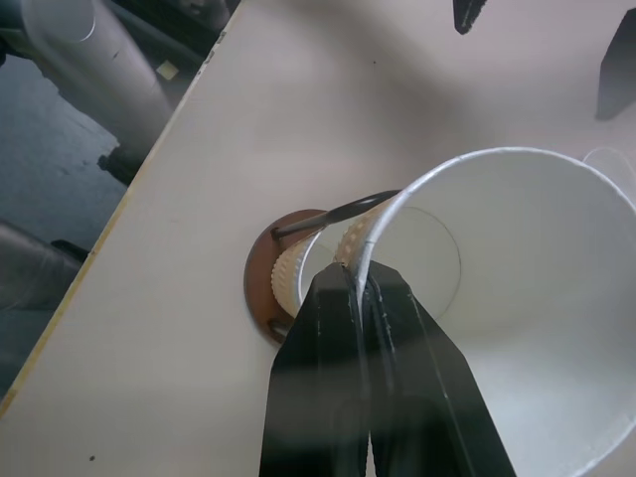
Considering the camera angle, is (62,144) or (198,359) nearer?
(198,359)

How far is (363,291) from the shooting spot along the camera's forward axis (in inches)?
3.03

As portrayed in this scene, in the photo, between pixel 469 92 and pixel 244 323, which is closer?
pixel 244 323

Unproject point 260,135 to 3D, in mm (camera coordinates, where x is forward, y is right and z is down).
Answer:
(284, -37, -75)

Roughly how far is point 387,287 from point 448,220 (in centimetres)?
8.7

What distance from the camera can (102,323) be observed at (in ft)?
0.79

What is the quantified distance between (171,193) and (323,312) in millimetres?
216

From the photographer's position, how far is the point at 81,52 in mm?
363

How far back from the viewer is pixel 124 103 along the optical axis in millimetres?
437

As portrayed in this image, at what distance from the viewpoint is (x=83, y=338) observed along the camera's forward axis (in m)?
0.24

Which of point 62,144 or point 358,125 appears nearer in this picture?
point 358,125

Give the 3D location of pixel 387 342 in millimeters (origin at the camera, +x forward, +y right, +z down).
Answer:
(66, 13, 17)

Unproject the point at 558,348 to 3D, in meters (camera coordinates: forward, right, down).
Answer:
(0.115, 0.073, 0.032)

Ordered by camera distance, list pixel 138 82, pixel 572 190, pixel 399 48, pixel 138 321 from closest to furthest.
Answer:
pixel 572 190 → pixel 138 321 → pixel 399 48 → pixel 138 82

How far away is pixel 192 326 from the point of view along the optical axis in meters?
0.26

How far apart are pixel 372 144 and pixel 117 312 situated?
0.22 m

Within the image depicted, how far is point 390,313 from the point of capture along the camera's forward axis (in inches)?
2.74

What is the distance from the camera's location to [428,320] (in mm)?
69

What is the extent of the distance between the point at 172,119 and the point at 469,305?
220 mm

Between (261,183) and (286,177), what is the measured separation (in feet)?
0.06

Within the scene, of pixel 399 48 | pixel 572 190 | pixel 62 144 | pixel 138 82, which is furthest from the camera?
pixel 62 144

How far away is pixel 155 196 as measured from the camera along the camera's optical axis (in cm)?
25.7

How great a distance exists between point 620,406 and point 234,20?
0.999 feet
